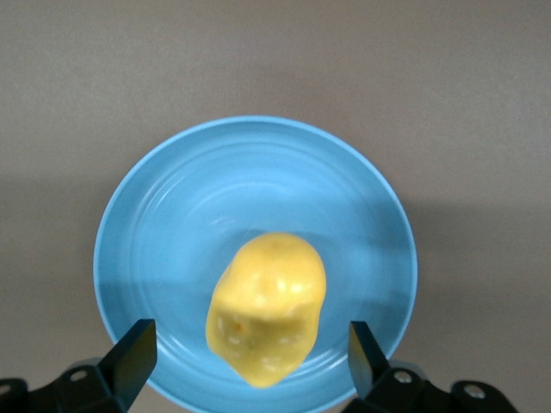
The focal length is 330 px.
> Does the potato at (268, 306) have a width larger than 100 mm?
No
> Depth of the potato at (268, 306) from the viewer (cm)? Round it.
18 cm
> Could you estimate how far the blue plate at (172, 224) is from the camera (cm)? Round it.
22 cm
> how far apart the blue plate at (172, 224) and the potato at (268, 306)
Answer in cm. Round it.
8 cm
